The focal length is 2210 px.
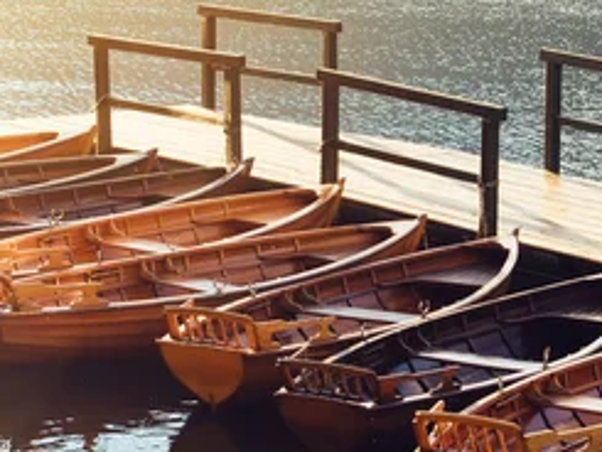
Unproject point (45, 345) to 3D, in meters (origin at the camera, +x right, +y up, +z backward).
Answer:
(-2.27, -1.06, -19.77)

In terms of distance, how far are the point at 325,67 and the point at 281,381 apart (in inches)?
268

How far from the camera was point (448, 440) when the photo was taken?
53.2 ft

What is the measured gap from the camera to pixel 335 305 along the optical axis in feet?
65.7

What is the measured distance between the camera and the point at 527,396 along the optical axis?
17.2 meters

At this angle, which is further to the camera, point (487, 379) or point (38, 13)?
point (38, 13)

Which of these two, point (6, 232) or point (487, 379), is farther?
point (6, 232)

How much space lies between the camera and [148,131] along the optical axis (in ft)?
90.8

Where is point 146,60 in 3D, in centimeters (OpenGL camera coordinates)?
(-306, 328, -4398)

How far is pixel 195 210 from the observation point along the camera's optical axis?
74.7 ft

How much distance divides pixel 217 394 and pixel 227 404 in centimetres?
16

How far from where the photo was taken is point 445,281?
2052 centimetres

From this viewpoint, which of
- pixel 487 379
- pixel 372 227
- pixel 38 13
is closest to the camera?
pixel 487 379

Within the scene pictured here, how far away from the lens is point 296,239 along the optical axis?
71.2 feet

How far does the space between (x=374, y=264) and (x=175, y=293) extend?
187 cm

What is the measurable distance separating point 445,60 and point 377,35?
338 centimetres

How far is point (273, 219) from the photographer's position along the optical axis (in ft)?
75.2

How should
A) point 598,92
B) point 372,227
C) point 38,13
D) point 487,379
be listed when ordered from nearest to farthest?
point 487,379, point 372,227, point 598,92, point 38,13

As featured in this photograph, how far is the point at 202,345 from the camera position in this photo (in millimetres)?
18553

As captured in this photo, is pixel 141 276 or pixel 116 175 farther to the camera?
pixel 116 175

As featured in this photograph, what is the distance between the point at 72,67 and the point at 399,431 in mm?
26276

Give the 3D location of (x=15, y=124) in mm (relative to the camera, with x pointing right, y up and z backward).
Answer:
(-3626, 1298, -28382)

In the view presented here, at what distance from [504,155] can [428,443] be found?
51.9ft
